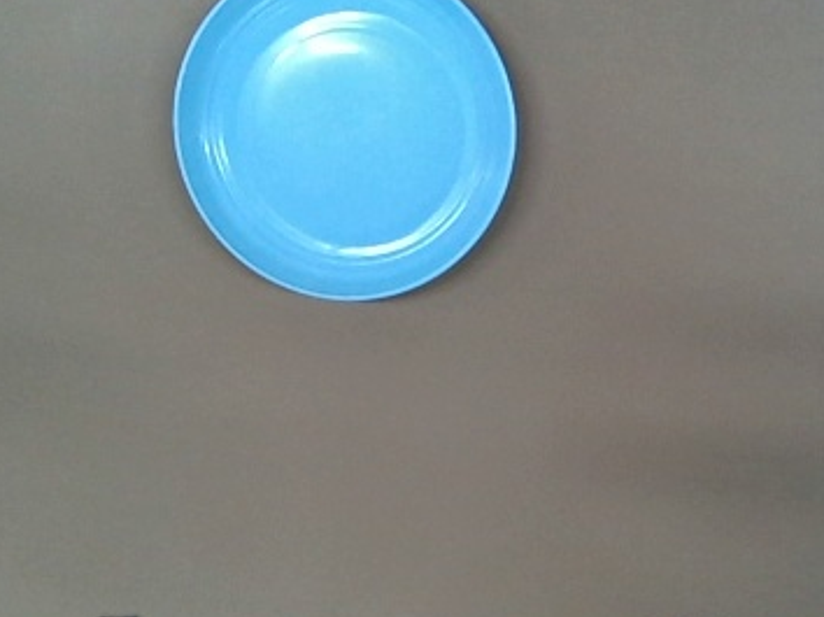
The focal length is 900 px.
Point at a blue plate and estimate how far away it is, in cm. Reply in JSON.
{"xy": [343, 94], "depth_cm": 53.1}
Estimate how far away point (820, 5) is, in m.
0.513
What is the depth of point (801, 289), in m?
0.553
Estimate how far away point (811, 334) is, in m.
0.559
